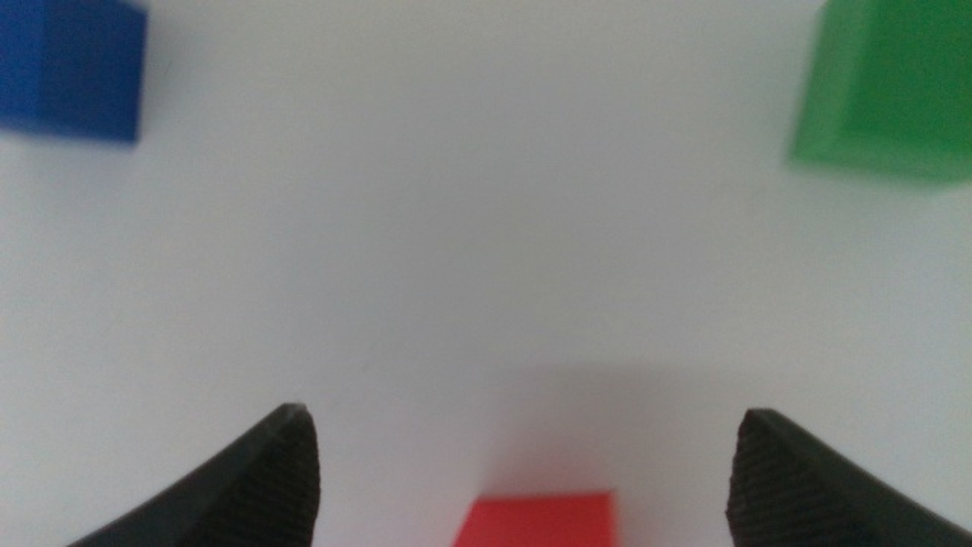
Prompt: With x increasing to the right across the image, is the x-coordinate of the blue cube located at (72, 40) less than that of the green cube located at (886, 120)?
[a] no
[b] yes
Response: b

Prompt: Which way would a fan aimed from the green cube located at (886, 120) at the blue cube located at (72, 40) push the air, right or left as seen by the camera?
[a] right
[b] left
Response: b

